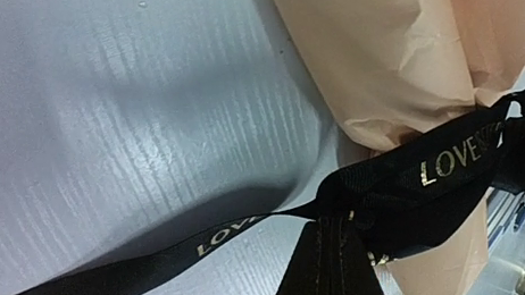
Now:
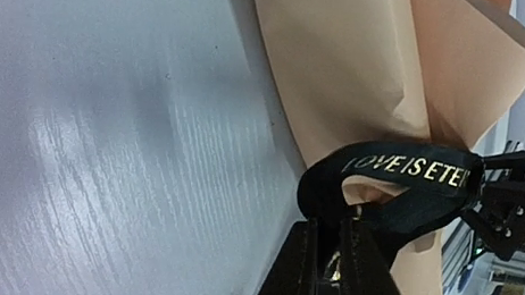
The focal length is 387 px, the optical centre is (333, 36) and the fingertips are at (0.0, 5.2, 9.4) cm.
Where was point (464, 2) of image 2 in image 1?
out of view
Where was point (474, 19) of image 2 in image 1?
out of view
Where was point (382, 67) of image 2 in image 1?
out of view
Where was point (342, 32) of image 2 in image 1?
out of view
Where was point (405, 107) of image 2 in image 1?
[424, 23]
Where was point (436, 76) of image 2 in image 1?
out of view
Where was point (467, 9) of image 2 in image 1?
out of view
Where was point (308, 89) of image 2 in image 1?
[311, 9]
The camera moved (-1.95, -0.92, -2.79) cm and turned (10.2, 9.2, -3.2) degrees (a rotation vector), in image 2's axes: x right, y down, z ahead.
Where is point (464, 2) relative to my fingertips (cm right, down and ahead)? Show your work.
Same point in image 1: out of view, so can't triangulate
Estimated depth: about 14.0 cm
Right of the camera: about 4.9 cm
Down from the camera: about -1.3 cm
Offset = (right, down, depth) - fingertips = (4.9, -1.3, 14.0) - (0.0, 5.2, 9.4) = (4.9, -6.5, 4.6) cm
Between the fingers? no
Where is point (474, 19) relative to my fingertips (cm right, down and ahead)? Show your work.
Same point in image 1: out of view, so can't triangulate
Estimated depth: about 14.2 cm
Right of the camera: about 5.4 cm
Down from the camera: about -0.7 cm
Offset = (right, down, depth) - fingertips = (5.4, -0.7, 14.2) - (0.0, 5.2, 9.4) = (5.4, -5.9, 4.8) cm
Between the fingers? no
